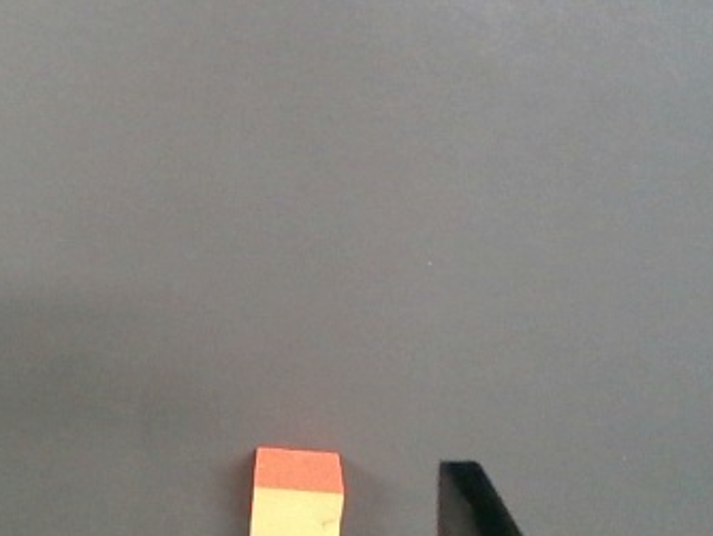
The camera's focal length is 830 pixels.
> Would you say the surface at (342, 287) sits under 150 centimetres away from the camera?
A. Yes
B. No
A
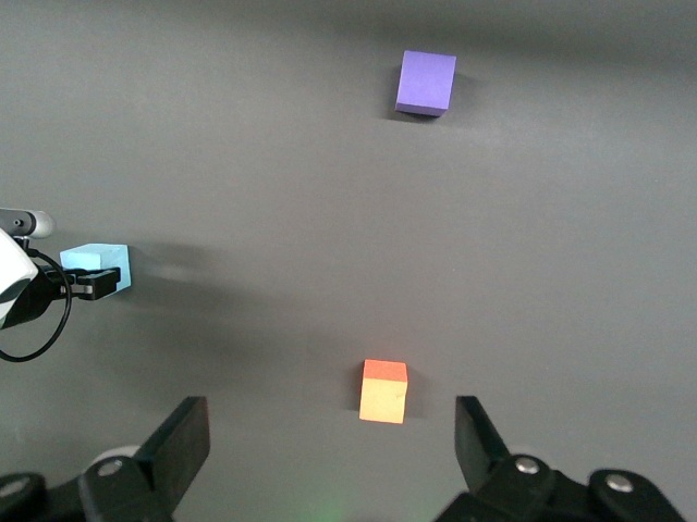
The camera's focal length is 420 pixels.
> Would you say the surface at (655, 258) sits under 110 centimetres away from the camera?
A. Yes
B. No
A
